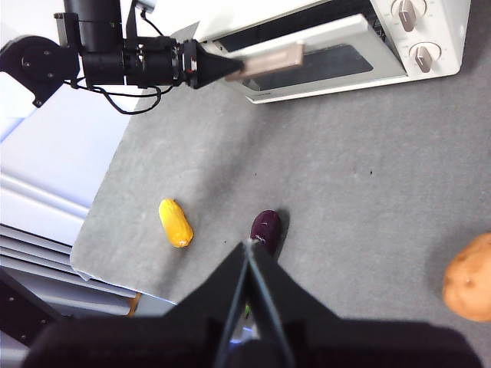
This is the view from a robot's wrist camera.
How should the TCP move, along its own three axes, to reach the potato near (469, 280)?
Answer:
It's 20.9 cm to the right, 13.6 cm down and 16.1 cm forward in the gripper's frame.
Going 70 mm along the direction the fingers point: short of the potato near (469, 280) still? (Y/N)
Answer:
Y
